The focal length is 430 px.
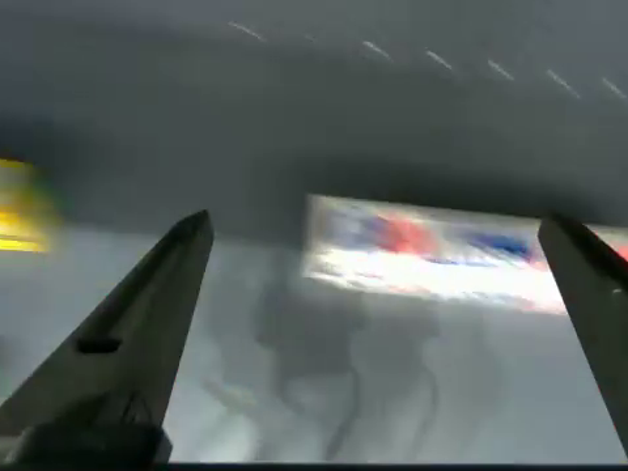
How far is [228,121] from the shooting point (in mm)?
299

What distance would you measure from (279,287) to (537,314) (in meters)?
0.160

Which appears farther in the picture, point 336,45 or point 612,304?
point 336,45

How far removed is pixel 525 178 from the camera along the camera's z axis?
0.994ft

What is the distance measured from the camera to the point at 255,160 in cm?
28.8

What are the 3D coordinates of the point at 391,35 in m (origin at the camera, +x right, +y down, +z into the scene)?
(0.057, -0.145, 0.313)

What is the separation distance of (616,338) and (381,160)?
0.224 meters

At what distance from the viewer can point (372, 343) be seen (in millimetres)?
242

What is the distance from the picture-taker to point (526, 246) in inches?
8.91

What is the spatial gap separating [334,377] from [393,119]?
18.5 centimetres

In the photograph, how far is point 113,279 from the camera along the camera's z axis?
247 millimetres

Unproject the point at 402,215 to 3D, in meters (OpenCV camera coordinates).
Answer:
(0.048, -0.011, 0.228)

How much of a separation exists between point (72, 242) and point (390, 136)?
0.211m

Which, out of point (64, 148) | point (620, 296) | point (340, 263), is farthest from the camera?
point (64, 148)

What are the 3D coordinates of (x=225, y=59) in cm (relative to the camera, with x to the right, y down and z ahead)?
(-6.3, -12.7, 32.0)

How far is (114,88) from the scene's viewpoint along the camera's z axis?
0.301m

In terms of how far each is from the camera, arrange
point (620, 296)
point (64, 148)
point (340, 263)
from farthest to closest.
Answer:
1. point (64, 148)
2. point (340, 263)
3. point (620, 296)

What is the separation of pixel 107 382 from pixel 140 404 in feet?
0.038

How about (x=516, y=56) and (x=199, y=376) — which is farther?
(x=516, y=56)

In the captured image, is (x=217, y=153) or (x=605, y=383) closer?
(x=605, y=383)

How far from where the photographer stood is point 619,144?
0.323m

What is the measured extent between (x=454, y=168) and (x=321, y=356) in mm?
163

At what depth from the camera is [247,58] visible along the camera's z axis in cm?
32.2
